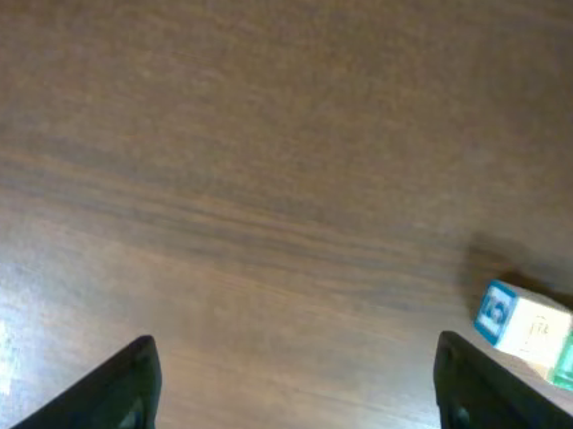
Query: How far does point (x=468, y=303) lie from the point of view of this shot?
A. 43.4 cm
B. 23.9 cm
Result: B.
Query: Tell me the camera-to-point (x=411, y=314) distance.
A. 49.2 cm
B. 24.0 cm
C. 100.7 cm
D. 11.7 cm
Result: B.
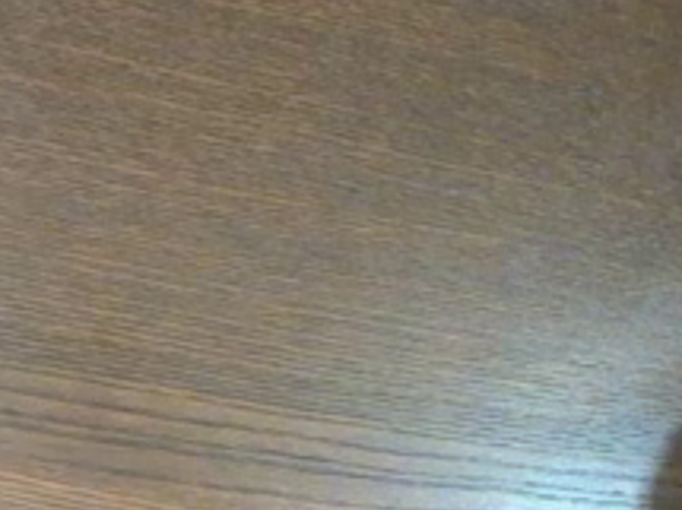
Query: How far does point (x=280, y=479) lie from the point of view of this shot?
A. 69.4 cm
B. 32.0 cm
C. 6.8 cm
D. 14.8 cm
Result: B.
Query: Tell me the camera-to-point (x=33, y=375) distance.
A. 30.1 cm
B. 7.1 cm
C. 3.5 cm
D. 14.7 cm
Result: A.
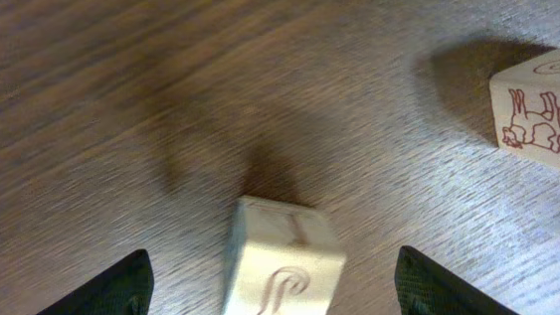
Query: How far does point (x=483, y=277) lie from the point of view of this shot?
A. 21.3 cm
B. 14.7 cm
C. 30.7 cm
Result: B.
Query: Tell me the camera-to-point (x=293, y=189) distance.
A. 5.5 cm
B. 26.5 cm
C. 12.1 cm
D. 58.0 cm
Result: C.
